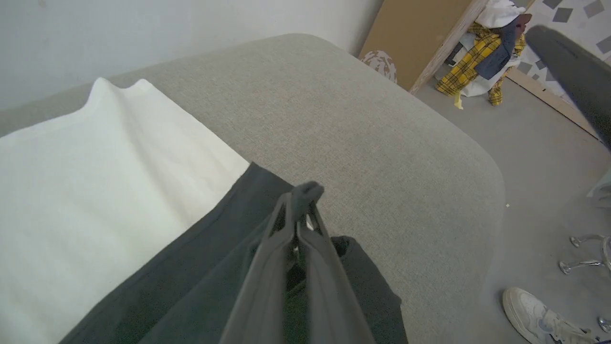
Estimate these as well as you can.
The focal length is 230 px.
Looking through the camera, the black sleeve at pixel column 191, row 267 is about 17.9 cm away.
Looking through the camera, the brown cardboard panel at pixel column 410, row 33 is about 77.6 cm away.
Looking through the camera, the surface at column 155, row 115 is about 25.5 cm away.
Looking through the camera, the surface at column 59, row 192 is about 18.2 cm away.
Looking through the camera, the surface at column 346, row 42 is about 89.1 cm away.
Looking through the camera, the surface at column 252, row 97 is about 31.8 cm away.
